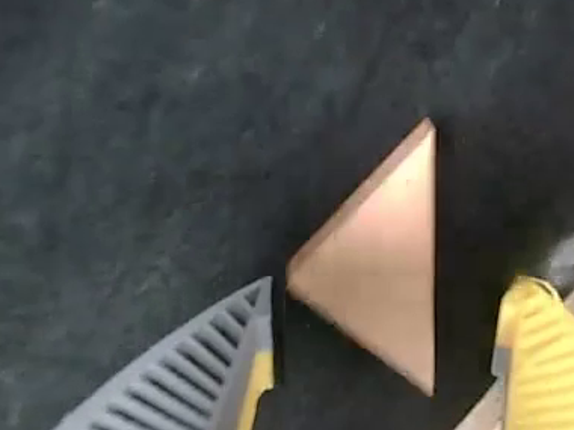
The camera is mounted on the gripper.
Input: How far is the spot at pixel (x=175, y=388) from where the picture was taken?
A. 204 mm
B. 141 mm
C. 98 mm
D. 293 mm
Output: C. 98 mm
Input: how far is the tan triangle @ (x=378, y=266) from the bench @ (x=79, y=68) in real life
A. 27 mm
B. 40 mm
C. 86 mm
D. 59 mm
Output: D. 59 mm
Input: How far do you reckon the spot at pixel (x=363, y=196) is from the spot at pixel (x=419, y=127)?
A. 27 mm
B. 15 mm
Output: B. 15 mm
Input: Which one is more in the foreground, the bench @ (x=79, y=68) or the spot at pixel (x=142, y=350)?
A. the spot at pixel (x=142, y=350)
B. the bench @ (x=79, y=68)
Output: B. the bench @ (x=79, y=68)
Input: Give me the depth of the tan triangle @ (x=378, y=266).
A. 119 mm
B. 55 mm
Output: A. 119 mm
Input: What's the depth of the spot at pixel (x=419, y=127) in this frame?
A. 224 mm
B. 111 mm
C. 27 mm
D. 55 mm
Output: B. 111 mm
